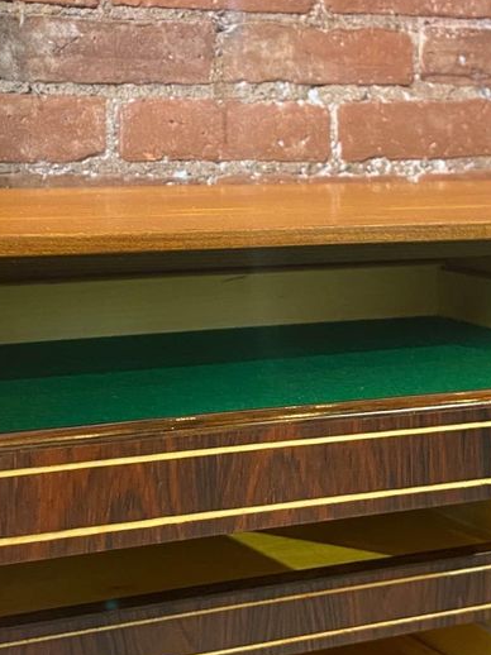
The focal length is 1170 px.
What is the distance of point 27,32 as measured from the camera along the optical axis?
3.74 ft

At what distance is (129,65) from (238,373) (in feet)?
1.50

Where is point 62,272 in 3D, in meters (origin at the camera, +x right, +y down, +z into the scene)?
(-0.17, -0.05, 1.09)

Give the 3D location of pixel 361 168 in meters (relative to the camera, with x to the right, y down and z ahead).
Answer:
(0.13, -0.18, 1.31)

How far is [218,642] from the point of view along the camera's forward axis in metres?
0.74

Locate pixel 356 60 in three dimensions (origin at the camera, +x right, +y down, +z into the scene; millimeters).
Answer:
(124, -299, 1298)

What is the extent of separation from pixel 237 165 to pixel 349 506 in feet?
2.04

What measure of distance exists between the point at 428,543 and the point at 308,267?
1.21 feet

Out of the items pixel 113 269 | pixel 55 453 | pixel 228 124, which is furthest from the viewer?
pixel 228 124

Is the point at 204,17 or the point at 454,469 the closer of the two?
the point at 454,469

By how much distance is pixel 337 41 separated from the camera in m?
1.29

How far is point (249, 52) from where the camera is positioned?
124cm

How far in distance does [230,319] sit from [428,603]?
0.44m

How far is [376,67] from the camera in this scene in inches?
51.6

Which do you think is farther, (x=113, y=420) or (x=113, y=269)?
(x=113, y=269)

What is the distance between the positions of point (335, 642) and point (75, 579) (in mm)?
192

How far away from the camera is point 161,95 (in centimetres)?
121

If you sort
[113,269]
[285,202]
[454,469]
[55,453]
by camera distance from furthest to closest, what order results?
[113,269] > [285,202] > [454,469] > [55,453]

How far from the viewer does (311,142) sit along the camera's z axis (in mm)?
1286

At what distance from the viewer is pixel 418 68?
1334 mm

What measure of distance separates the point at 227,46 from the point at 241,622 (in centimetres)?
69

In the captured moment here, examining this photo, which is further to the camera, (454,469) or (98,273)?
(98,273)

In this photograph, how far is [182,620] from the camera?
728mm
